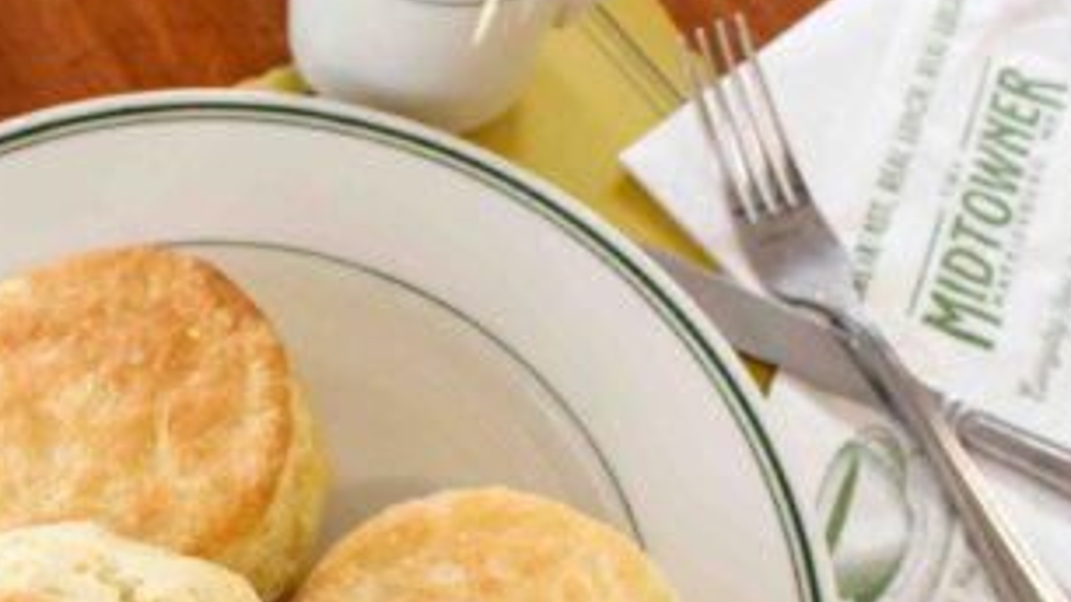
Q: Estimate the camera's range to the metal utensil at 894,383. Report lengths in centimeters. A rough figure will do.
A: That's 55 cm.
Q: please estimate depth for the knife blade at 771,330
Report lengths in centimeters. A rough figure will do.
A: Roughly 56 cm.
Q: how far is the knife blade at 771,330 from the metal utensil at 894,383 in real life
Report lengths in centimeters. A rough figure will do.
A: Estimated: 3 cm.
